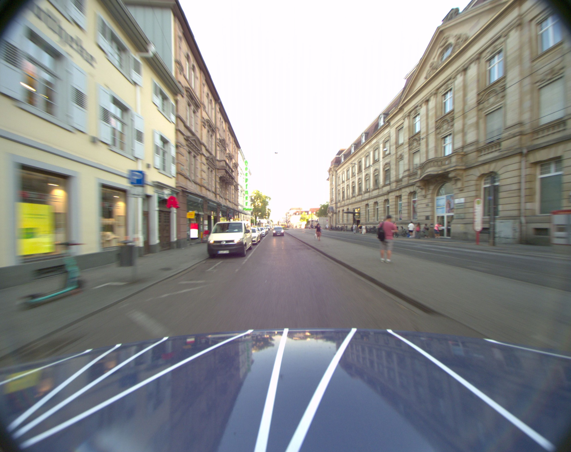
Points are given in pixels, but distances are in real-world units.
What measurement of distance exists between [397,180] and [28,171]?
32.3m

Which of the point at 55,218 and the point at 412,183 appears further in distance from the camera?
the point at 412,183

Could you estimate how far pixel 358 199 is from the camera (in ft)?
138

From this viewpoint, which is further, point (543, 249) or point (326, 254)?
point (543, 249)

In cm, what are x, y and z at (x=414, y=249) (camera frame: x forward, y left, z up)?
(1237, -787, -134)

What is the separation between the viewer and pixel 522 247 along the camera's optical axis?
12612 mm

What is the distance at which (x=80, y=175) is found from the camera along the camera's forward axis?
22.0ft

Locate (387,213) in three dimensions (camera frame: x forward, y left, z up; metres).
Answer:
(32.37, -16.22, 2.44)

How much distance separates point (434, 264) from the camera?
8.02 m

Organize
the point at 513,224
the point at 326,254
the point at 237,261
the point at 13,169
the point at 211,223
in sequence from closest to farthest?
the point at 13,169, the point at 237,261, the point at 326,254, the point at 513,224, the point at 211,223

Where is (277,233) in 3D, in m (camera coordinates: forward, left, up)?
(30.23, 1.34, -0.80)

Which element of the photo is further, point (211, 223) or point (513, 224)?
point (211, 223)

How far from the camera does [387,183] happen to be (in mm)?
31914

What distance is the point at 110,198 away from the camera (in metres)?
9.63

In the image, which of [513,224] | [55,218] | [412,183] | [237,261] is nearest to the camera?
[55,218]

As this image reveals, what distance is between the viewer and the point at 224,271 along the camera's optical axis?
303 inches

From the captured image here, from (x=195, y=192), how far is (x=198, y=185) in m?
1.04

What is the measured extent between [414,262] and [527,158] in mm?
13712

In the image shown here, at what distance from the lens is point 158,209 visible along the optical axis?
11428 millimetres

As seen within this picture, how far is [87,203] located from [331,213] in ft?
183

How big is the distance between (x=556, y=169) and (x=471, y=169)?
485 centimetres

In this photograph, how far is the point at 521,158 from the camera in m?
13.6

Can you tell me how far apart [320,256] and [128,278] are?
8.07 m
